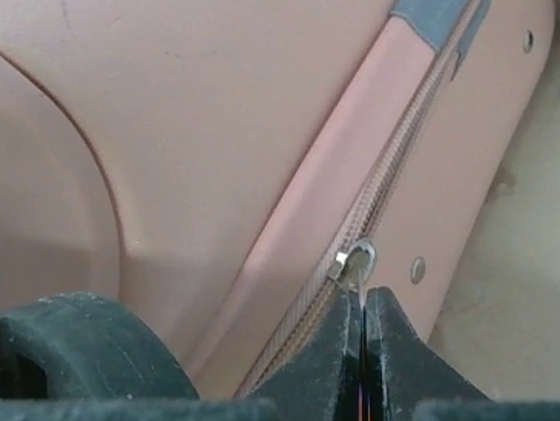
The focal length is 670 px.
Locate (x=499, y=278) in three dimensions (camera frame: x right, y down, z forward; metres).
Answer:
(0.093, 0.029, 0.273)

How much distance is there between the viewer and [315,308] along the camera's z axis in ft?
0.537

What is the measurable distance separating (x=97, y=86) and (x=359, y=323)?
0.072 metres

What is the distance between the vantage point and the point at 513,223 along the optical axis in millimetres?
285

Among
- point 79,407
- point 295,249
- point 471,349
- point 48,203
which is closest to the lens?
point 79,407

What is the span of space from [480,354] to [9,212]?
0.614 feet

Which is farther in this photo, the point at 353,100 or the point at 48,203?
the point at 353,100

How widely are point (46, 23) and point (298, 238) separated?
7.1 cm

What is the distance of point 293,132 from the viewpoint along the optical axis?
0.544 feet

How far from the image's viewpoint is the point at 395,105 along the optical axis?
0.182 meters

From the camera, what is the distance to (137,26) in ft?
0.480

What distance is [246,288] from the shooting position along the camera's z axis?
6.09 inches

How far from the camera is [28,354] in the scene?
10.9 cm

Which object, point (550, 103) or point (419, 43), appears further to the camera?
point (550, 103)

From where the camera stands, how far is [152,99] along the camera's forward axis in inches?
5.76

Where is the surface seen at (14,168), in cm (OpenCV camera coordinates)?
(-5.0, -0.8, 13.4)

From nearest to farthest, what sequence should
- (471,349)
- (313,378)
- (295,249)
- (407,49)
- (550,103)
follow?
(313,378)
(295,249)
(407,49)
(471,349)
(550,103)

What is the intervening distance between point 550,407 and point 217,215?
0.123 m

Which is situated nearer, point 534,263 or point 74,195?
point 74,195

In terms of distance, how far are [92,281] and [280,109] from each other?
59 millimetres

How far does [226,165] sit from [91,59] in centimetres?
3.6

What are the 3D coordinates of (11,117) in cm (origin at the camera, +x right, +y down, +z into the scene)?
(-5.0, -1.8, 13.3)

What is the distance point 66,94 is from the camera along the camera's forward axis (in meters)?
0.138
